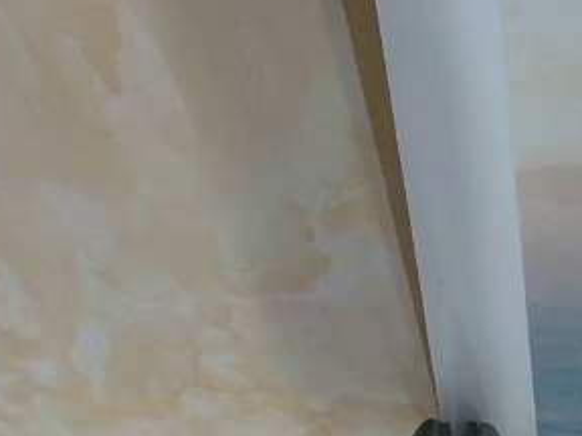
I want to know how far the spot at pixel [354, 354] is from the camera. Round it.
Estimated at 6 inches.
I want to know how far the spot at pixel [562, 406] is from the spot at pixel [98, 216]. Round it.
About 3 inches, straight-line.
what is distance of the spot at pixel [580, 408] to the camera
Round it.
The spot at pixel [580, 408] sits about 5 inches away.
